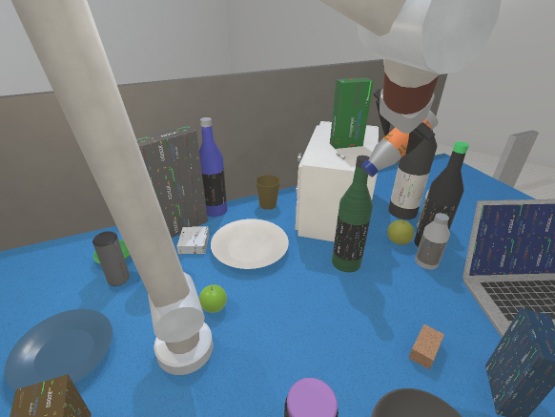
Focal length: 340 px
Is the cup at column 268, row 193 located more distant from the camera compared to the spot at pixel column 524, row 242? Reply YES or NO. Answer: YES.
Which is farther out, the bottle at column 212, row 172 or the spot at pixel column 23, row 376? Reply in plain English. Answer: Of the bottle at column 212, row 172 and the spot at pixel column 23, row 376, the one sitting further away is the bottle at column 212, row 172.
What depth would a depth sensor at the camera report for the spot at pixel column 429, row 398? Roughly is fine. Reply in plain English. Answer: From where the picture was taken, the spot at pixel column 429, row 398 is about 23in away.
